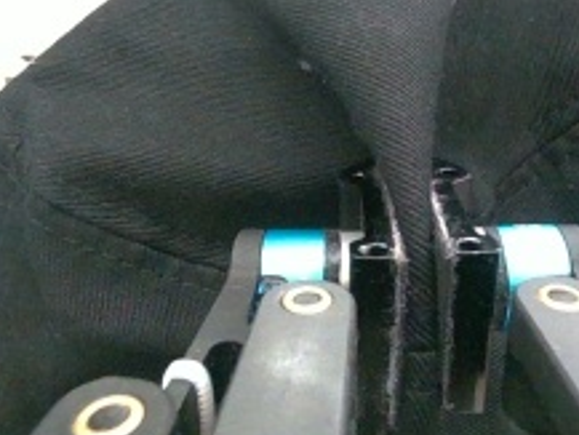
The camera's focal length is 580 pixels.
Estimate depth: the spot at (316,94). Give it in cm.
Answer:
11.5 cm
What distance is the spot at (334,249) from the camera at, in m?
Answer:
0.089 m
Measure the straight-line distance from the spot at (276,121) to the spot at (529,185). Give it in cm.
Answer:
6.8 cm
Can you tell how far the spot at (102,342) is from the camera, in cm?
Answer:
12.4 cm
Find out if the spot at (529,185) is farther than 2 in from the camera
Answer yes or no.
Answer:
Yes
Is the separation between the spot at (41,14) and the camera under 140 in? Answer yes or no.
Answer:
Yes
